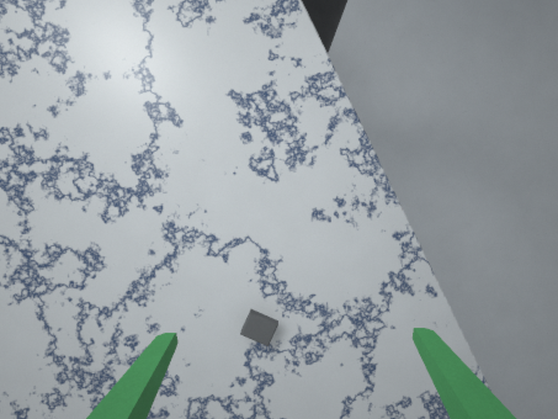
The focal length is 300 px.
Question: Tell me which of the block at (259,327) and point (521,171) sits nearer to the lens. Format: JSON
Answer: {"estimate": "block at (259,327)"}

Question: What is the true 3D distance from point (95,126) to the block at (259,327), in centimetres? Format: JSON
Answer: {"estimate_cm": 24.6}

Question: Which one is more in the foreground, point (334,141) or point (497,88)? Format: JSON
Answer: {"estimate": "point (334,141)"}

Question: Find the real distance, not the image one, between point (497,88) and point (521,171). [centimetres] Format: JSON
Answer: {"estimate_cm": 33.2}

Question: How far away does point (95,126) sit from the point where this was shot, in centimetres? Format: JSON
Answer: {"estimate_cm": 29.3}

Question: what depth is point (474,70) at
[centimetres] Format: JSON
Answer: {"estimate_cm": 111.8}

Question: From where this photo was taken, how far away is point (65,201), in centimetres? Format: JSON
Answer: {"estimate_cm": 29.3}

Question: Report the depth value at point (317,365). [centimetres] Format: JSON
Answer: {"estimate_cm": 30.0}

